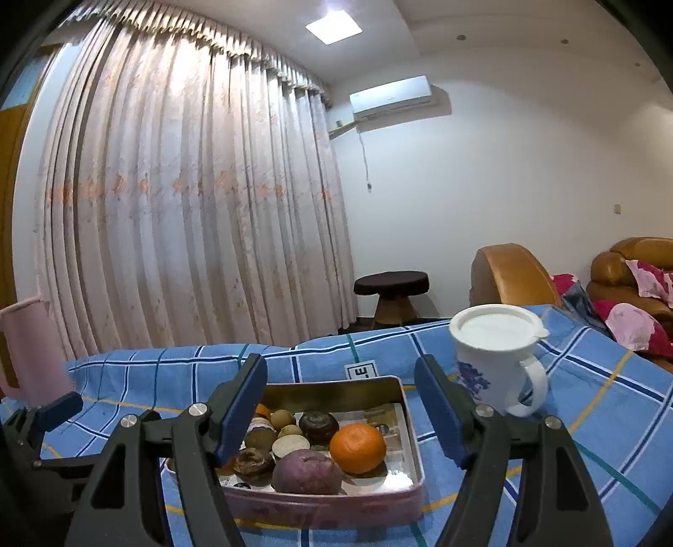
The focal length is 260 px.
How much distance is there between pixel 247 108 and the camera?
54.39 inches

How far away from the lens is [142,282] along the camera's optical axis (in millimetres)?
927

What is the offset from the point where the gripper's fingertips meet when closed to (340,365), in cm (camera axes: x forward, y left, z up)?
(17.8, 0.0, -5.6)

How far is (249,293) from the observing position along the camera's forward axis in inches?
58.37

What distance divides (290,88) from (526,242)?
2.537 meters

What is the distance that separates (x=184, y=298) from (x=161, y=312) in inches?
5.70

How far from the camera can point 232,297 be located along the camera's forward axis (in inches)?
52.65

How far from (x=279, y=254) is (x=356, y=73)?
2.218 metres

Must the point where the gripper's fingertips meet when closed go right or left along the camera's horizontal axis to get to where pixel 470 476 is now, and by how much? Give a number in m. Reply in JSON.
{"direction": "right", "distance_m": 0.034}

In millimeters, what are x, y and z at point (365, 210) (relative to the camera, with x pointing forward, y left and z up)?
(2455, -256, 780)

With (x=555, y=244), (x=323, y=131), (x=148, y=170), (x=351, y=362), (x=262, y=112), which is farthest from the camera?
(x=323, y=131)

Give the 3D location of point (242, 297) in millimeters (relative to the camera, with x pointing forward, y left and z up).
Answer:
(1365, 536, -43)

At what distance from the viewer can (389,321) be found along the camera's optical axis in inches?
79.39

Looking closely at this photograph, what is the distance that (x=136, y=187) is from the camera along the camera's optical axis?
2.839 ft

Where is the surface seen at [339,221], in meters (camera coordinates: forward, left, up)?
(2.408, -0.004, 0.656)

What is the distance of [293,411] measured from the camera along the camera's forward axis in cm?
28.0

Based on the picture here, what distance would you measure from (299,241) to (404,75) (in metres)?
2.067

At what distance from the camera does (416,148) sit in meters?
2.096

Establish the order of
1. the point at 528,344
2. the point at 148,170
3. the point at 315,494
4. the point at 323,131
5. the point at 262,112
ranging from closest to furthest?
1. the point at 315,494
2. the point at 528,344
3. the point at 148,170
4. the point at 262,112
5. the point at 323,131

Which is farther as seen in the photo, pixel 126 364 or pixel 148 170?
pixel 148 170

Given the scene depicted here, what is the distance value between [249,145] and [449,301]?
2150 mm

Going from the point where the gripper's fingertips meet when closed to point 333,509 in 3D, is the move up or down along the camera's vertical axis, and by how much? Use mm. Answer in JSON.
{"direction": "down", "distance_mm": 106}

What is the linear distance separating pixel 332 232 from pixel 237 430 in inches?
91.26

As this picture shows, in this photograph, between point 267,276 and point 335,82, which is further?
point 335,82

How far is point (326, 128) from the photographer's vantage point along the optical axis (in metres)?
2.207

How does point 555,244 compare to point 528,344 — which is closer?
point 528,344

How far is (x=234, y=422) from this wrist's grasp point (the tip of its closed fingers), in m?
0.066
